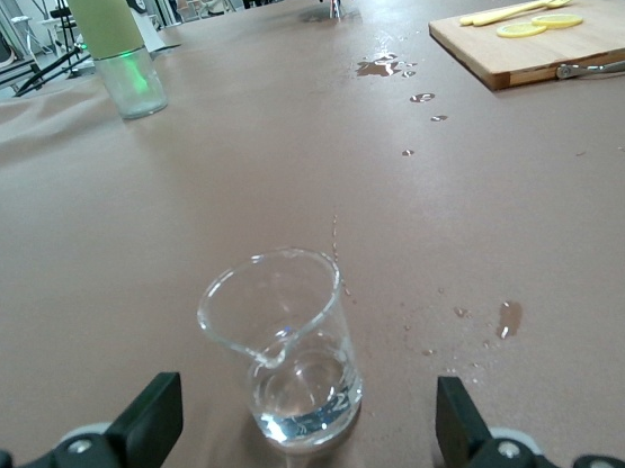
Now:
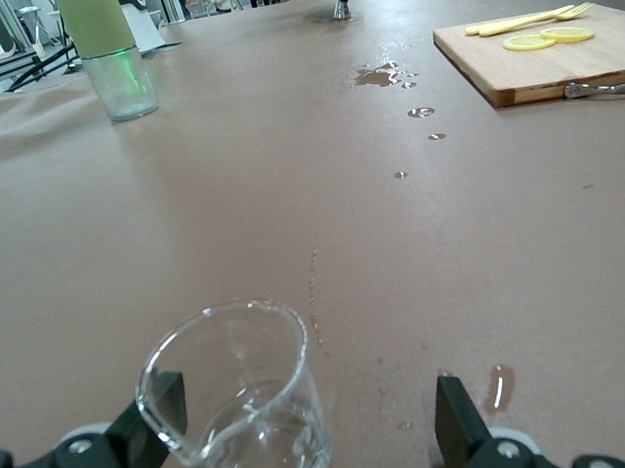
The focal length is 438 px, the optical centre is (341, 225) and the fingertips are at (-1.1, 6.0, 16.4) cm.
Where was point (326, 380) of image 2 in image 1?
[356, 321]
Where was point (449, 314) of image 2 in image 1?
[461, 264]
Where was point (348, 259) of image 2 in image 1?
[365, 225]
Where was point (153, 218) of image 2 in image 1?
[177, 202]
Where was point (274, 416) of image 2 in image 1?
[309, 356]
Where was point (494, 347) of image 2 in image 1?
[503, 288]
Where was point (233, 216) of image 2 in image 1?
[253, 196]
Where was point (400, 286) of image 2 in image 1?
[415, 244]
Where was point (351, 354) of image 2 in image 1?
[376, 300]
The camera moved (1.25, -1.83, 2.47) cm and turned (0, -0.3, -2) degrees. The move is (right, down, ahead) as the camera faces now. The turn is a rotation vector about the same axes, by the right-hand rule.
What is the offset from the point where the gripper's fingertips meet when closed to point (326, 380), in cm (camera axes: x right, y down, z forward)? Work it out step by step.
Match in image 1: (356, 321)
Lens distortion: small
Without the rotation = (356, 321) rotated by (0, 0.3, 2) degrees = (355, 322)
Parallax in y = 322 - 380 = -58 px
Pixels from centre = 322 - 225 = 97 px
Depth = (focal length * move down - pixels from centre * move ahead) / parallax = (438 * (-1.83) - 97 * 2.47) / (-58) = (-801.54 - 239.59) / (-58) = -1041.13 / (-58) = 18.0 cm
Right of the camera = (x - centre x) * depth / focal length = (326 - 341) * 18.0 / 438 = -0.6 cm
Down from the camera = (y - centre y) * depth / focal length = (380 - 225) * 18.0 / 438 = 6.4 cm
Offset = (right, down, depth) - fingertips = (-0.6, 6.4, 18.0) - (-1.1, 6.0, 16.4) = (0.5, 0.4, 1.6) cm
Would the fingertips close on that exact spot? maybe
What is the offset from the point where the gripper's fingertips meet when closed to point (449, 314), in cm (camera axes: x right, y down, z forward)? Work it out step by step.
Match in image 1: (461, 264)
Lens distortion: small
Without the rotation = (461, 264) rotated by (0, 0.3, 2) degrees = (462, 268)
Parallax in y = 268 - 314 = -46 px
Pixels from centre = 268 - 225 = 43 px
Depth = (focal length * move down - pixels from centre * move ahead) / parallax = (438 * (-1.83) - 43 * 2.47) / (-46) = (-801.54 - 106.21) / (-46) = -907.75 / (-46) = 19.7 cm
Right of the camera = (x - centre x) * depth / focal length = (449 - 341) * 19.7 / 438 = 4.9 cm
Down from the camera = (y - centre y) * depth / focal length = (314 - 225) * 19.7 / 438 = 4.0 cm
Offset = (right, down, depth) - fingertips = (4.9, 4.0, 19.7) - (-1.1, 6.0, 16.4) = (6.0, -2.0, 3.3) cm
Would the fingertips close on that exact spot? no
